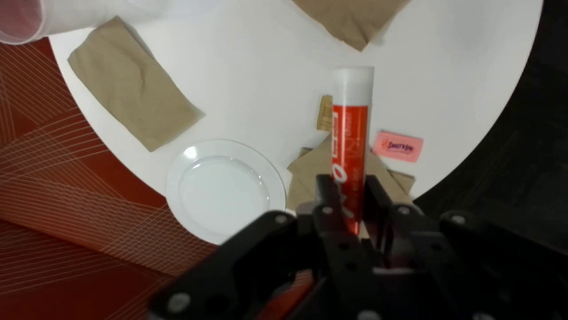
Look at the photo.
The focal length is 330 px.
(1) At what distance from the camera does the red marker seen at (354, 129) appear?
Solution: 14.4 cm
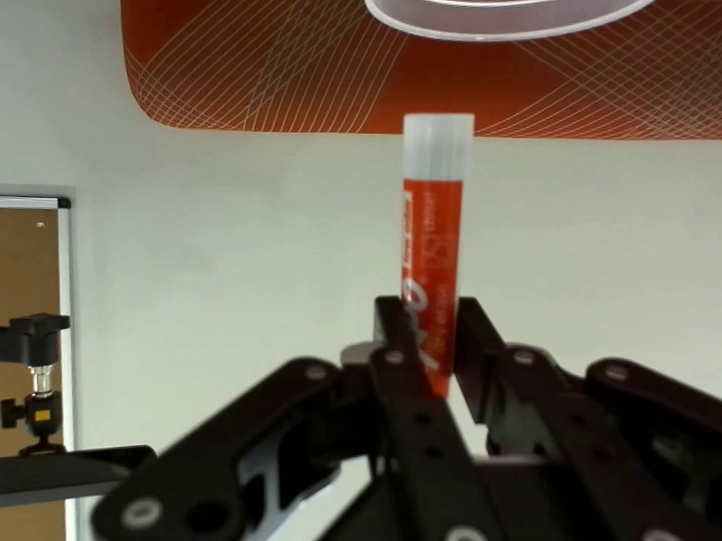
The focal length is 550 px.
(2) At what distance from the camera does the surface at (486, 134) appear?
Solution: 90.1 cm
